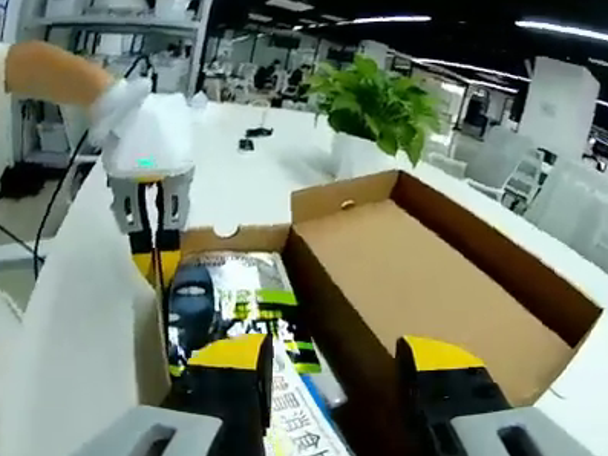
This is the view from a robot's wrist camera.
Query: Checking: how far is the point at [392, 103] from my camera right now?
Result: 69.4 cm
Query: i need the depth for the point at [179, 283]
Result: 28.0 cm
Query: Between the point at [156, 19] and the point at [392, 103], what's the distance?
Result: 187.5 cm
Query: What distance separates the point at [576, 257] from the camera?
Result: 66.9 cm
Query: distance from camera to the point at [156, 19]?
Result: 164.8 cm
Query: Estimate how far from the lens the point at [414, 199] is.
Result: 38.6 cm
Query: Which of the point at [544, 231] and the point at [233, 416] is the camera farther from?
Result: the point at [544, 231]
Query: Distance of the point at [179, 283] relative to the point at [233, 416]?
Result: 23.4 cm
